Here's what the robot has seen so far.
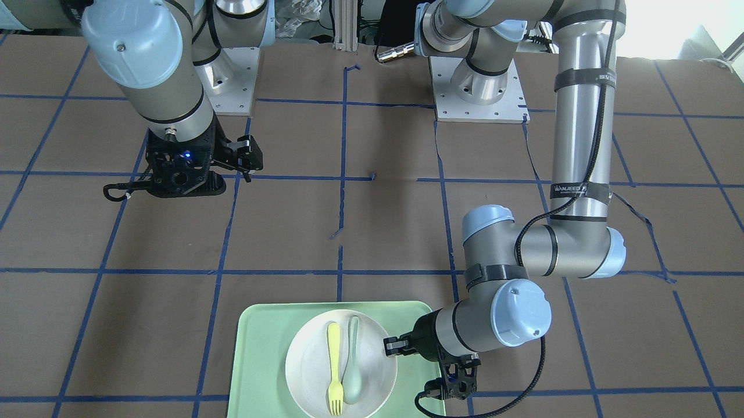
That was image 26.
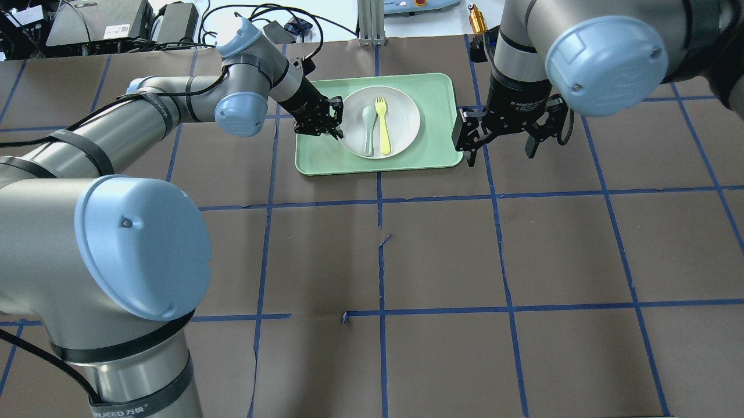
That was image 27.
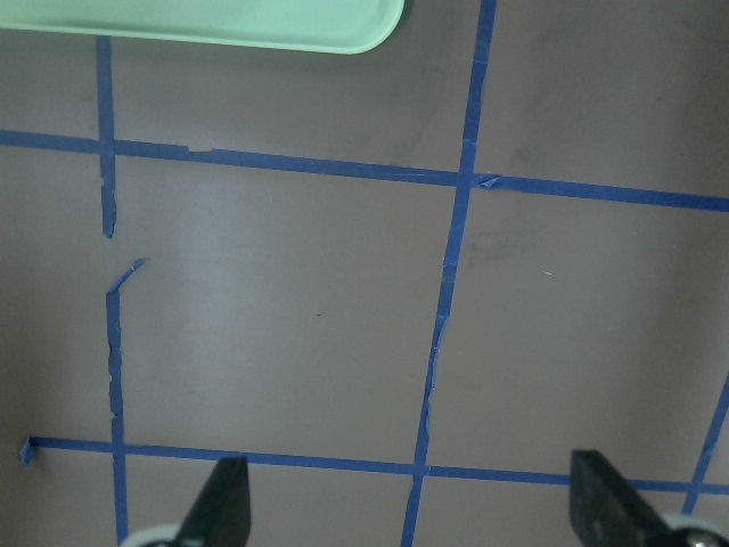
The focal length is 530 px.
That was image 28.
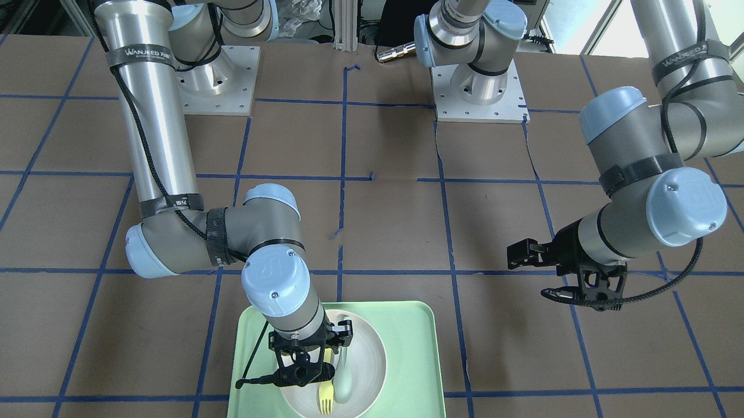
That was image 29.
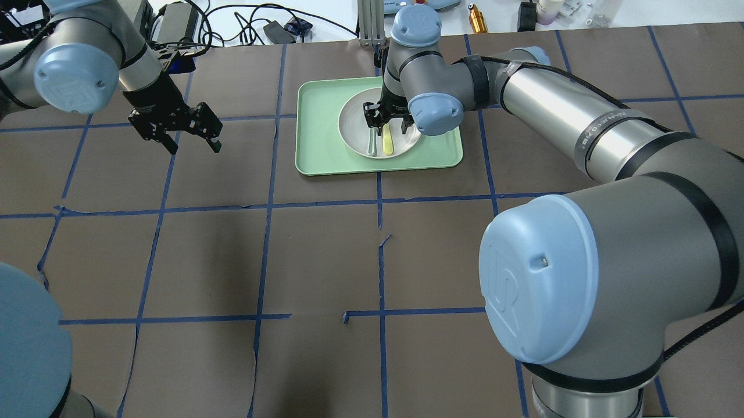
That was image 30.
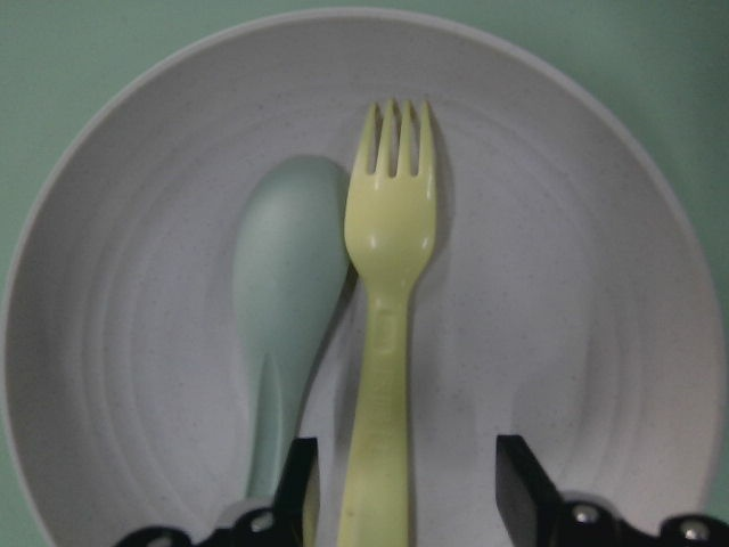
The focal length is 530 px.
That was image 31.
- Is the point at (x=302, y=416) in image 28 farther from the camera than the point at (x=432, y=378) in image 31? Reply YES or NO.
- YES
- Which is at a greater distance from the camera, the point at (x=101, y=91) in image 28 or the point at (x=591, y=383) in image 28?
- The point at (x=591, y=383) in image 28
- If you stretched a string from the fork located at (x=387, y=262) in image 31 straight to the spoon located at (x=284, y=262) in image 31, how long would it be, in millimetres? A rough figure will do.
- Approx. 30 millimeters
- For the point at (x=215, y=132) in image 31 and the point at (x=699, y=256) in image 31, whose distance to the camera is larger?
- The point at (x=215, y=132) in image 31
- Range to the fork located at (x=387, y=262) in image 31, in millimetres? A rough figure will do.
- Approx. 152 millimeters
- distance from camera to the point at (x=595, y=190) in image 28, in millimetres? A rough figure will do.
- Approx. 369 millimeters
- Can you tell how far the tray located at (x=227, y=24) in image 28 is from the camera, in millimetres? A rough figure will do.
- Approx. 331 millimeters
